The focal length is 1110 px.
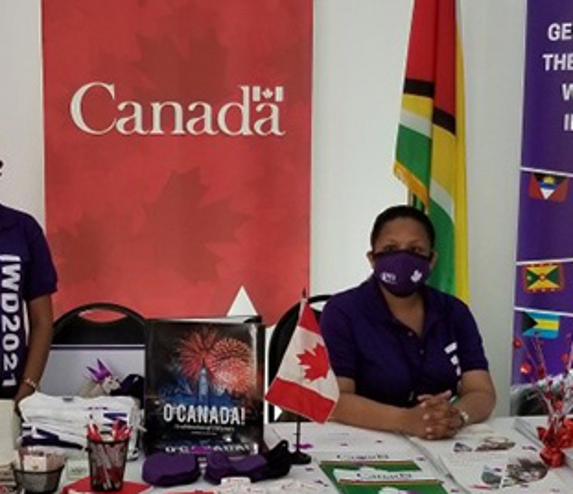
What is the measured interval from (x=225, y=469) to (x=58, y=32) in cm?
210

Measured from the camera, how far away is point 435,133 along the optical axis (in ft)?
12.8

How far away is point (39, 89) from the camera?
3.93 metres

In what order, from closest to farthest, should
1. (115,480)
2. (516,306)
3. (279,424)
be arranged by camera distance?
(115,480), (279,424), (516,306)

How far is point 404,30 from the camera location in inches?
165

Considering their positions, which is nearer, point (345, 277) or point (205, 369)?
point (205, 369)

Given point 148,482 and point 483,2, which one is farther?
point 483,2

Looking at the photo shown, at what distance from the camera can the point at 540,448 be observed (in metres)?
2.51

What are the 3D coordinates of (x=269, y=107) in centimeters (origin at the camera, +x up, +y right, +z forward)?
(50, -6, 401)

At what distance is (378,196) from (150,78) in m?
0.97

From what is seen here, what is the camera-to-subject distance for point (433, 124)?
3.89 meters

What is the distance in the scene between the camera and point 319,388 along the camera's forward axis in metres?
2.31

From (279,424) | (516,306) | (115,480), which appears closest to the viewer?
(115,480)

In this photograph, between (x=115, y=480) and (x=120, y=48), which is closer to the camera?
(x=115, y=480)

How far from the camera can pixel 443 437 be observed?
8.54ft

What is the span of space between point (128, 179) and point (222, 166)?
1.12 ft

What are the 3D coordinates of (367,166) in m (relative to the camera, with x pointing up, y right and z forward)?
(0.30, 0.30, 4.21)

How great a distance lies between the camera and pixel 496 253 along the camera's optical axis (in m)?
4.36

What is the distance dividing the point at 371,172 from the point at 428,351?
58.0 inches

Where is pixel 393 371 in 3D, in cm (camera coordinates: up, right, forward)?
(-32, 27, 282)

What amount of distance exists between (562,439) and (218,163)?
1885mm

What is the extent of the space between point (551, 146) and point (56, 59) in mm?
1710

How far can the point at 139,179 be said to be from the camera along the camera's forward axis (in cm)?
394
